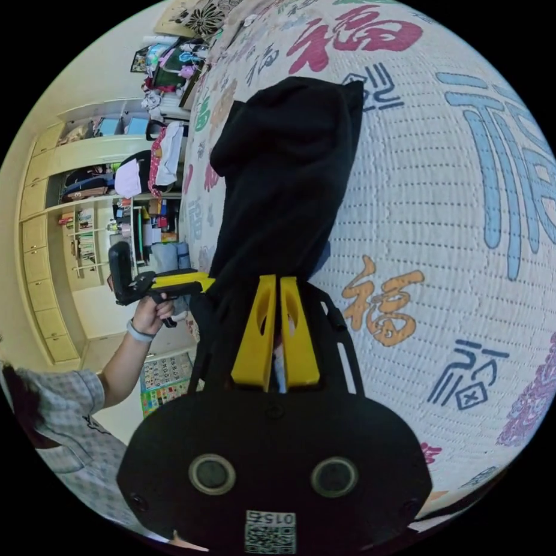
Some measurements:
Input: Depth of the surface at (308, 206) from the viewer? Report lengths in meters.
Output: 0.112
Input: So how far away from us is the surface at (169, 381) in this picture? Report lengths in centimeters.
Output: 120.4
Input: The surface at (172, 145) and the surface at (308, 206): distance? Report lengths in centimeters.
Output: 108.9
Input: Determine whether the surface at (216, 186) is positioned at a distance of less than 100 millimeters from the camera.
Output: No.
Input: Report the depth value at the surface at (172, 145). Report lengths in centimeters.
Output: 66.7
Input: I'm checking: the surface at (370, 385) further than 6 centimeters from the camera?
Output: Yes.
